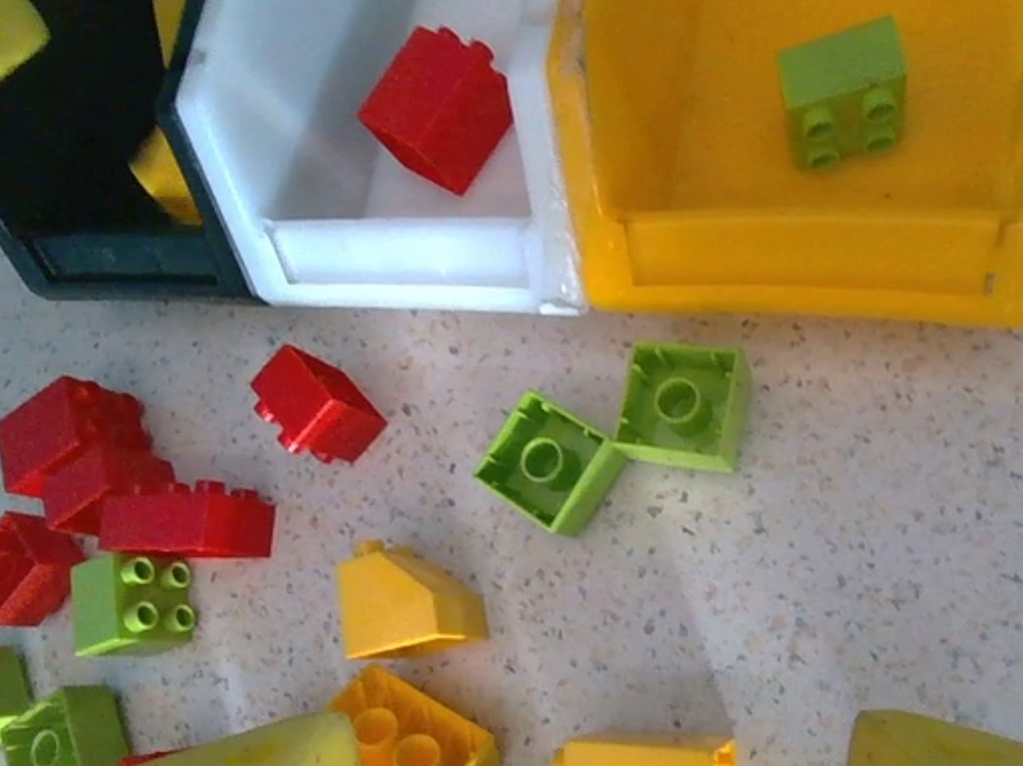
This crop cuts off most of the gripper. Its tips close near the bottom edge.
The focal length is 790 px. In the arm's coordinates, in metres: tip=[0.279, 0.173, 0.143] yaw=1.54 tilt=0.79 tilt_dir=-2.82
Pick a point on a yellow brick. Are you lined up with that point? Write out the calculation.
Yellow brick: at (402, 608)
Going straight down, the gripper lands at: (763, 712)
Offset right in the image ≈ -0.095 m
Offset up in the image ≈ 0.029 m
Image right, in the arm's axes = (cos(yaw), sin(yaw)) = (cos(1.54), sin(1.54)) = (0.031, 1.000)
Image up, in the arm's axes = (-sin(yaw), cos(yaw)) = (-1.000, 0.031)
Move = offset right × image right + offset up × image up = -0.095 × (0.031, 1.000) + 0.029 × (-1.000, 0.031) = (-0.032, -0.094) m
New position = tip + move = (0.279, 0.173) + (-0.032, -0.094) = (0.247, 0.079) m
Distance to move = √((-0.032)² + (-0.094)²) = 0.099 m
Lined up (within 0.02 m)? 0.099 ≥ 0.02, so no
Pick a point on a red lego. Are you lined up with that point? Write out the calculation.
Red lego: at (438, 107)
Going straight down, the gripper lands at: (763, 712)
Offset right in the image ≈ -0.086 m
Offset up in the image ≈ 0.189 m
Image right, in the arm's axes = (cos(yaw), sin(yaw)) = (cos(1.54), sin(1.54)) = (0.031, 1.000)
Image up, in the arm's axes = (-sin(yaw), cos(yaw)) = (-1.000, 0.031)
Move = offset right × image right + offset up × image up = -0.086 × (0.031, 1.000) + 0.189 × (-1.000, 0.031) = (-0.192, -0.080) m
New position = tip + move = (0.279, 0.173) + (-0.192, -0.080) = (0.087, 0.093) m
Distance to move = √((-0.192)² + (-0.080)²) = 0.208 m
Lined up (within 0.02 m)? 0.208 ≥ 0.02, so no
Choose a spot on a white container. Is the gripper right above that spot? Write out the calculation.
White container: at (331, 223)
Going straight down, the gripper lands at: (763, 712)
Offset right in the image ≈ -0.117 m
Offset up in the image ≈ 0.146 m
Image right, in the arm's axes = (cos(yaw), sin(yaw)) = (cos(1.54), sin(1.54)) = (0.031, 1.000)
Image up, in the arm's axes = (-sin(yaw), cos(yaw)) = (-1.000, 0.031)
Move = offset right × image right + offset up × image up = -0.117 × (0.031, 1.000) + 0.146 × (-1.000, 0.031) = (-0.150, -0.112) m
New position = tip + move = (0.279, 0.173) + (-0.150, -0.112) = (0.129, 0.061) m
Distance to move = √((-0.150)² + (-0.112)²) = 0.187 m
Lined up (within 0.02 m)? 0.187 ≥ 0.02, so no
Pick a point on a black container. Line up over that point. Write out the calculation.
Black container: at (41, 151)
Going straight down, the gripper lands at: (763, 712)
Offset right in the image ≈ -0.255 m
Offset up in the image ≈ 0.207 m
Image right, in the arm's axes = (cos(yaw), sin(yaw)) = (cos(1.54), sin(1.54)) = (0.031, 1.000)
Image up, in the arm's axes = (-sin(yaw), cos(yaw)) = (-1.000, 0.031)
Move = offset right × image right + offset up × image up = -0.255 × (0.031, 1.000) + 0.207 × (-1.000, 0.031) = (-0.215, -0.249) m
New position = tip + move = (0.279, 0.173) + (-0.215, -0.249) = (0.064, -0.076) m
Distance to move = √((-0.215)² + (-0.249)²) = 0.329 m
Already lined up (within 0.02 m)? 0.329 ≥ 0.02, so no
